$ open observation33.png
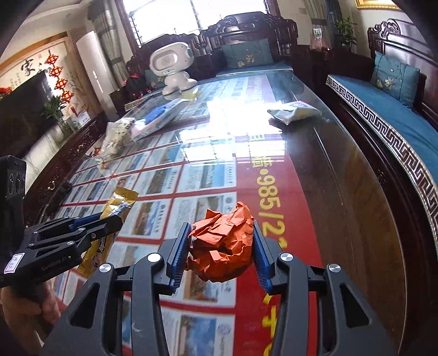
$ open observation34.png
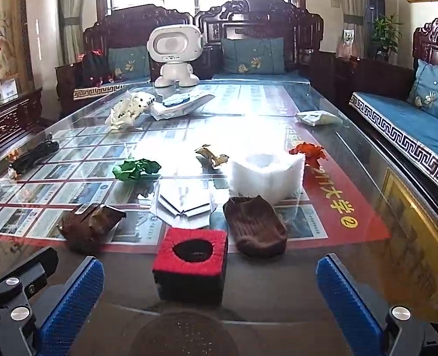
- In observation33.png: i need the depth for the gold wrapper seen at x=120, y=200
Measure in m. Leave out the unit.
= 0.171
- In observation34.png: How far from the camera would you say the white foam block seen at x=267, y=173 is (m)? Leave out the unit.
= 0.345
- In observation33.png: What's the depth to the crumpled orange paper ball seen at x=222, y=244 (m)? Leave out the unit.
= 0.095
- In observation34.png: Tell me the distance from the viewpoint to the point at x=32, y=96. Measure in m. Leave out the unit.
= 1.673
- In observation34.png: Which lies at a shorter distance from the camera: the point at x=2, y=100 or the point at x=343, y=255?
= point at x=343, y=255
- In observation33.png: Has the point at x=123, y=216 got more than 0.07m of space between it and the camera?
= Yep
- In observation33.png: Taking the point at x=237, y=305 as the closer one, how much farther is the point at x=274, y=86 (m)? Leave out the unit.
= 0.412
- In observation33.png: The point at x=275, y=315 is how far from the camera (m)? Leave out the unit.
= 0.118
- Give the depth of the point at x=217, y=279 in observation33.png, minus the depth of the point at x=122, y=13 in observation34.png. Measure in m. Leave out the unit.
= -1.947
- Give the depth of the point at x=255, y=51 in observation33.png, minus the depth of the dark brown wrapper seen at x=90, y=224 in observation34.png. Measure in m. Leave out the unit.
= 1.030
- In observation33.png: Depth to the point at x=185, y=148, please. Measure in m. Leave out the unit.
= 0.358
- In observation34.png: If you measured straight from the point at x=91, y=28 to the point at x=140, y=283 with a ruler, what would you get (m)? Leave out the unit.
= 2.687
